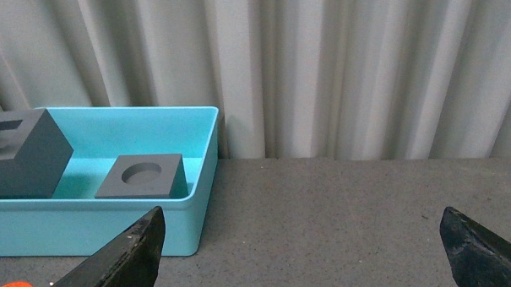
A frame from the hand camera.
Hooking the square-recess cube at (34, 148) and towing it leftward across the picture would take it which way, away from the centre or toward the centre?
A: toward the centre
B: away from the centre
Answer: B
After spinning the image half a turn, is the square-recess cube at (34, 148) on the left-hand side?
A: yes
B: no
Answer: B
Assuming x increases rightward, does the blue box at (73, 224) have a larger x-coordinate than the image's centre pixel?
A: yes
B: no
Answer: B
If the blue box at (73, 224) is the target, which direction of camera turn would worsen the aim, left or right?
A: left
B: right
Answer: B
